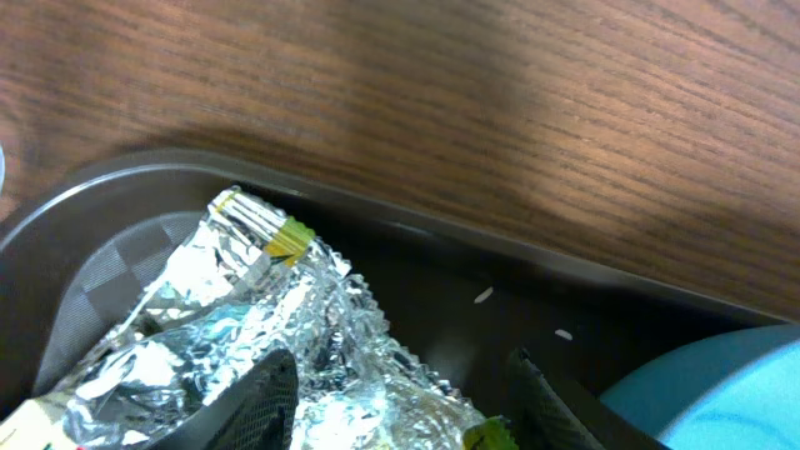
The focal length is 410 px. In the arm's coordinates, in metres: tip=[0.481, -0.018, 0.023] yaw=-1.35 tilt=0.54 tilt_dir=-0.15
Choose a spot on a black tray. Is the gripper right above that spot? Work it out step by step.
Black tray: pixel (429, 261)
Where the gripper would land: (387, 352)
Error right in the picture ≈ 0.014 m
Error up in the picture ≈ 0.023 m
Picture right, in the arm's axes = (cos(yaw), sin(yaw)) = (cos(-1.35), sin(-1.35)) = (0.219, -0.976)
Picture up, in the arm's axes = (-sin(yaw), cos(yaw)) = (0.976, 0.219)
Move = error right × picture right + error up × picture up = 0.014 × (0.219, -0.976) + 0.023 × (0.976, 0.219) = (0.026, -0.009) m
New position = tip + move = (0.481, -0.018) + (0.026, -0.009) = (0.507, -0.027) m
Length of the move = √(0.026² + (-0.009)²) = 0.028 m
Lined up (within 0.02 m)? 0.028 ≥ 0.02, so no
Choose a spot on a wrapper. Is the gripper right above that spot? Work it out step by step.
Wrapper: pixel (256, 293)
Where the gripper would land: (387, 352)
Error right in the picture ≈ -0.034 m
Error up in the picture ≈ 0.016 m
Picture right, in the arm's axes = (cos(yaw), sin(yaw)) = (cos(-1.35), sin(-1.35)) = (0.219, -0.976)
Picture up, in the arm's axes = (-sin(yaw), cos(yaw)) = (0.976, 0.219)
Move = error right × picture right + error up × picture up = -0.034 × (0.219, -0.976) + 0.016 × (0.976, 0.219) = (0.008, 0.037) m
New position = tip + move = (0.481, -0.018) + (0.008, 0.037) = (0.489, 0.019) m
Length of the move = √(0.008² + 0.037²) = 0.038 m
Lined up (within 0.02 m)? 0.038 ≥ 0.02, so no
